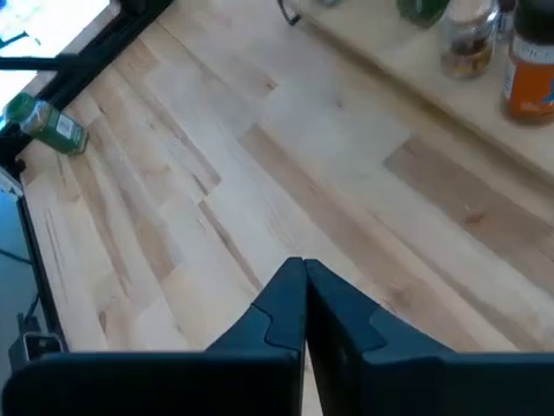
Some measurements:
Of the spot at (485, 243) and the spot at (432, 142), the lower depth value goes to the spot at (485, 243).
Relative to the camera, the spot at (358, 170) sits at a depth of 38 cm.
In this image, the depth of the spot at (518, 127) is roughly 29 cm.
